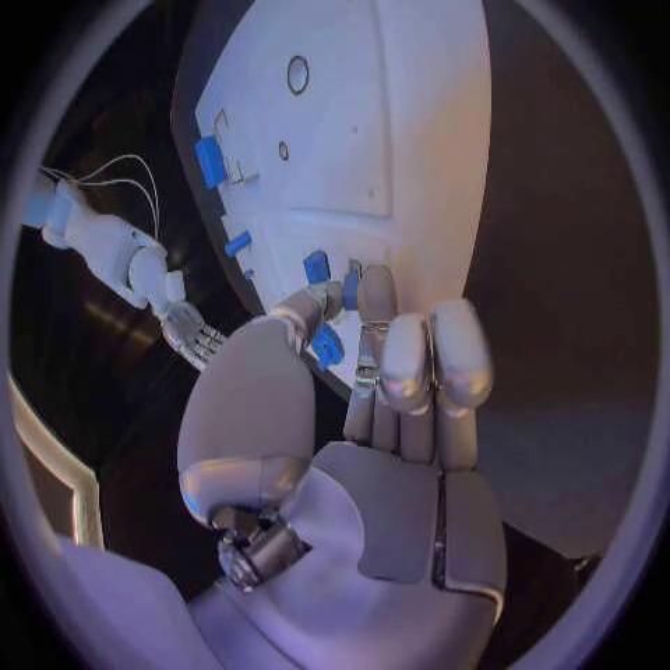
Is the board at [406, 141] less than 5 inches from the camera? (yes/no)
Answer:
yes
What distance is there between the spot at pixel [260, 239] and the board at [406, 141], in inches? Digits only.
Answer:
8.2
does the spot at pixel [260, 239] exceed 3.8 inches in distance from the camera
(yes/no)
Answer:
yes
